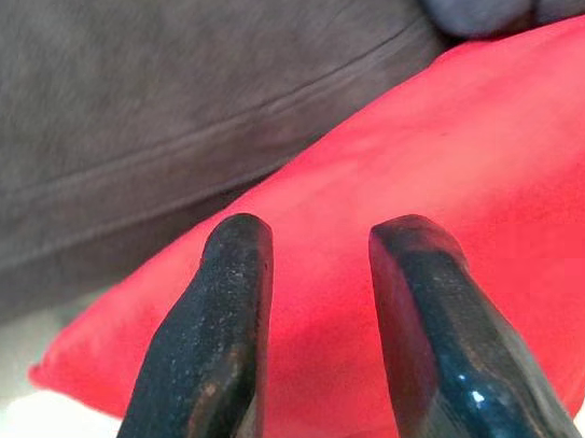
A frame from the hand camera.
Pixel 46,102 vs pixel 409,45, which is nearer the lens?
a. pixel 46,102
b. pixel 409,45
a.
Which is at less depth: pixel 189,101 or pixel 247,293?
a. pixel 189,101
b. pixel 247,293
b.
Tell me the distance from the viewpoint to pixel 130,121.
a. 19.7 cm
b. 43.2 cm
a.
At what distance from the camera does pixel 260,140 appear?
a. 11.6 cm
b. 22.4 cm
b.
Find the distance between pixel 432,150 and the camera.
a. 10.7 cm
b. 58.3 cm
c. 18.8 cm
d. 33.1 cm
c.
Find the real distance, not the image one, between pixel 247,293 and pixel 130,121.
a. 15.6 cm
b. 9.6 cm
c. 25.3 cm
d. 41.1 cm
a.
